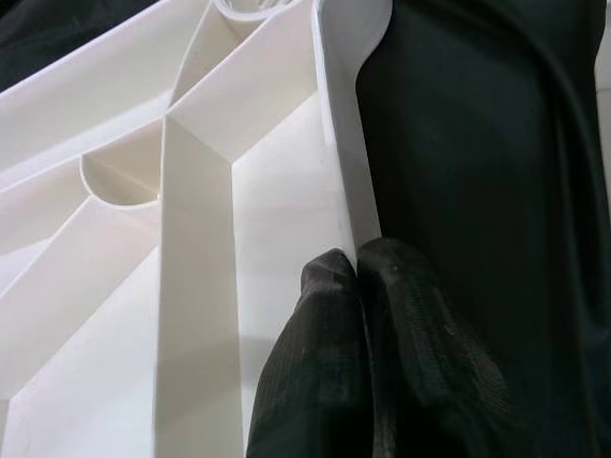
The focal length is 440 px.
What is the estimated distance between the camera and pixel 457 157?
115 mm

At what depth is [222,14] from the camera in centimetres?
15.7

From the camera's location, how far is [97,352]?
0.172m

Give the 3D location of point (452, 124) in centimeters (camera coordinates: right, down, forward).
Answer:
(4.1, -2.9, 11.8)

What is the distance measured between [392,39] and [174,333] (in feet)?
0.359

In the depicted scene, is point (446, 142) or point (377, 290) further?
point (446, 142)

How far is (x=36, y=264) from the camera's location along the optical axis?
0.160 m

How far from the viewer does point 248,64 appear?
0.142 m

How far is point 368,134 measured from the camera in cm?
12.7

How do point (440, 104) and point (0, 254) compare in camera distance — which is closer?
point (440, 104)

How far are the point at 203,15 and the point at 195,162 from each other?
2.13 inches

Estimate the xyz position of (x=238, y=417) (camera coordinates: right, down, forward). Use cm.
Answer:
(-1.9, 5.5, 12.5)

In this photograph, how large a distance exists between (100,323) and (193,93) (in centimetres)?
9.9

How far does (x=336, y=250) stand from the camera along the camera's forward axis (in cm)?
9.5

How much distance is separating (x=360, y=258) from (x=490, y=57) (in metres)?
0.074

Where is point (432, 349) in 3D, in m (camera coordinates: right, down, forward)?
(0.018, 0.017, 0.059)

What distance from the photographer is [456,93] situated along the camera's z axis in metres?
0.121

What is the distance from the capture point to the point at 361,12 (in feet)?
0.436

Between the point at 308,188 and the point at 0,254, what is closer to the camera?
the point at 308,188

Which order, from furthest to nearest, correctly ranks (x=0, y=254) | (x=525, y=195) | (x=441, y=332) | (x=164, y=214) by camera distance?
(x=0, y=254), (x=164, y=214), (x=525, y=195), (x=441, y=332)

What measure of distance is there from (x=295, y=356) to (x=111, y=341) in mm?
133

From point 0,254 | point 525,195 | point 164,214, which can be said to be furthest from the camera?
point 0,254

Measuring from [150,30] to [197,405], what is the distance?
144mm
